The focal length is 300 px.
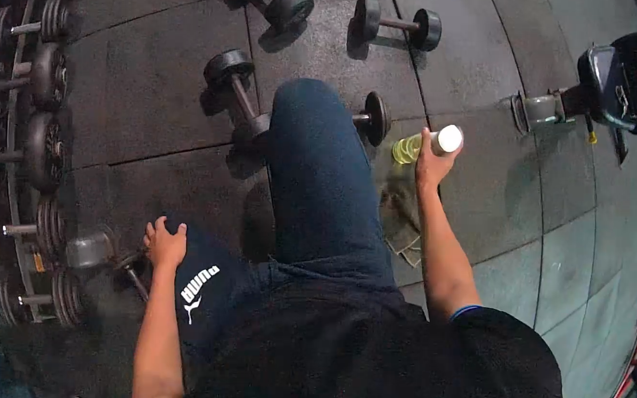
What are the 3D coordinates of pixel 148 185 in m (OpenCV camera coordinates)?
(-0.494, -0.032, 0.773)

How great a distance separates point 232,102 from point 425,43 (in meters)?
0.587

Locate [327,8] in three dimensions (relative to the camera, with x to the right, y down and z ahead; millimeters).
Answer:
(47, -594, 804)

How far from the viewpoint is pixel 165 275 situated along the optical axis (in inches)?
19.86

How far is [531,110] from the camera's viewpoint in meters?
0.848

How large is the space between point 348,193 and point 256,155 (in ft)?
1.209

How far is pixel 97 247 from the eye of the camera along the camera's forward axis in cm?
74.4

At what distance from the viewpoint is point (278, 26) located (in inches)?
29.11

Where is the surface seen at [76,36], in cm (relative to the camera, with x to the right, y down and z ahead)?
(-84.4, -56.9, 67.2)

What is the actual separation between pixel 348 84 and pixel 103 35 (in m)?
0.842

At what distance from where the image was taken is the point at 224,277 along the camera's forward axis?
0.533 metres

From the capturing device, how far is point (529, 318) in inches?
36.71

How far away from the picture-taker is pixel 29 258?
1.796 feet

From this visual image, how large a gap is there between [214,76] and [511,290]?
48.60 inches

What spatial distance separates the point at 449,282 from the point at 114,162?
3.014 feet

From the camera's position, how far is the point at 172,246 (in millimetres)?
566

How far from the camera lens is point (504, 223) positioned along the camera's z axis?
90.3 cm

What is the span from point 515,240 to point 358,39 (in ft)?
2.868
